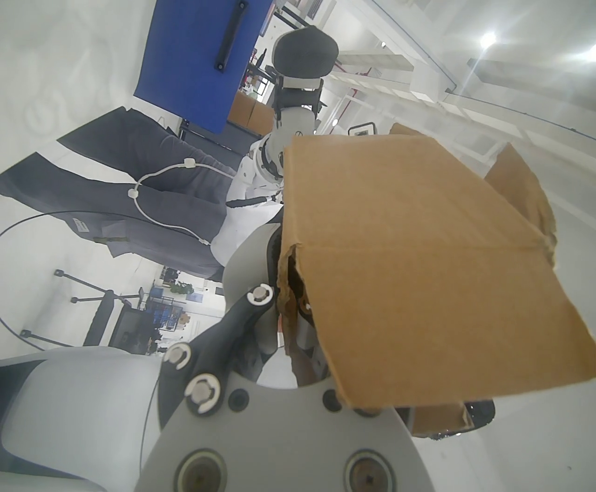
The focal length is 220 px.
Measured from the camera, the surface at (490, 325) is 6.5 centimeters away.
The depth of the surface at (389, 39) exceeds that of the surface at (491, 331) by 450.2 centimeters.
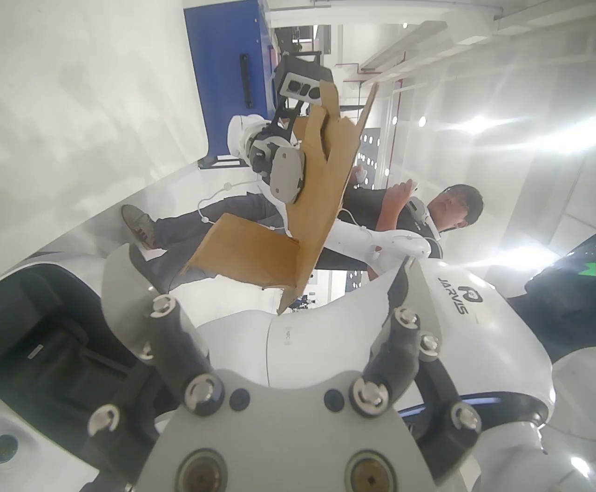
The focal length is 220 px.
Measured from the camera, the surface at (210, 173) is 220.0 centimeters away.
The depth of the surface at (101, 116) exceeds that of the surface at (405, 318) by 21.2 centimeters.
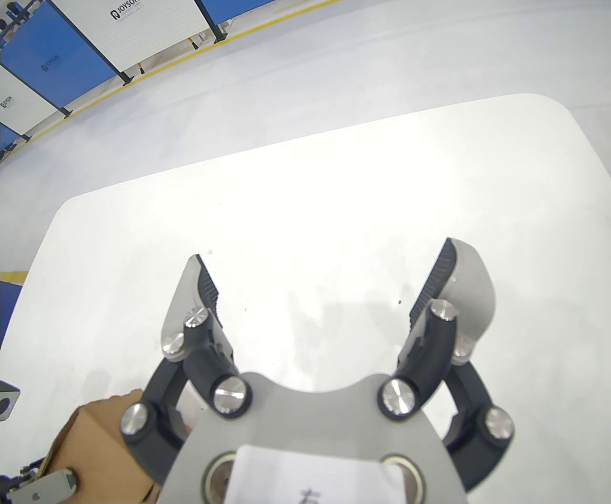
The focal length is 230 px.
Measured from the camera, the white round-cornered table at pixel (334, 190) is 30.5 centimeters away.
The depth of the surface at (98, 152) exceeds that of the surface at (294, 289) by 191.9 centimeters.
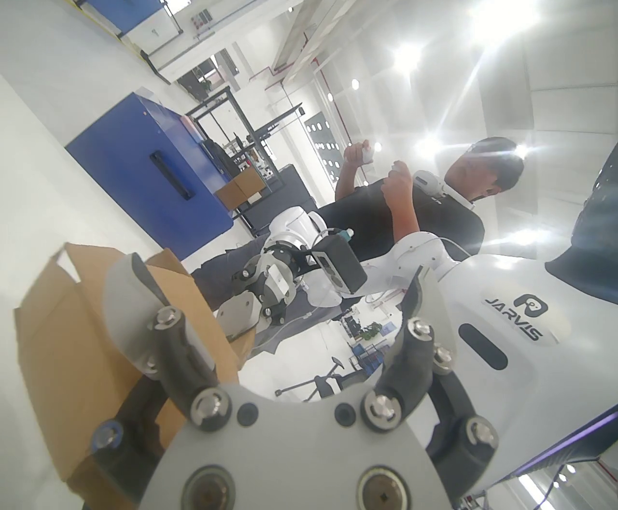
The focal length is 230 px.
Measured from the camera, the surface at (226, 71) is 603.4 centimeters away.
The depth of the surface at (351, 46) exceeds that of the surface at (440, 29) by 181.6 centimeters.
